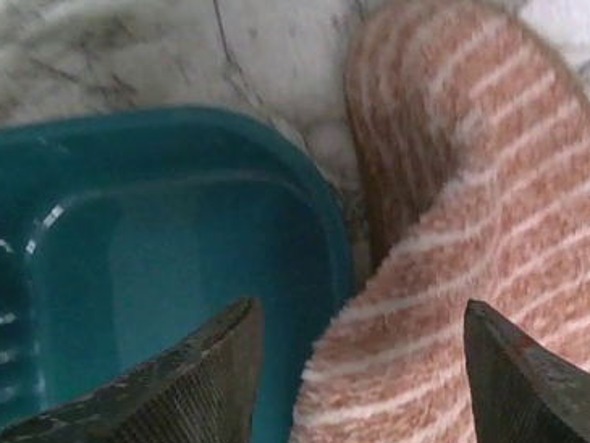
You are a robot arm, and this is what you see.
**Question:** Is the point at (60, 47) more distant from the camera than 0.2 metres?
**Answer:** Yep.

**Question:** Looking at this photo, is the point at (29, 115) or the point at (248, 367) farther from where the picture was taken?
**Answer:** The point at (29, 115).

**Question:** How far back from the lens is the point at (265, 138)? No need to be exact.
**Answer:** About 0.18 metres.

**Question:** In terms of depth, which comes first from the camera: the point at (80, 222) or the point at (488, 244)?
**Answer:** The point at (488, 244).

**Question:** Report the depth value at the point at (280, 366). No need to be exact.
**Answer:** About 0.25 metres.

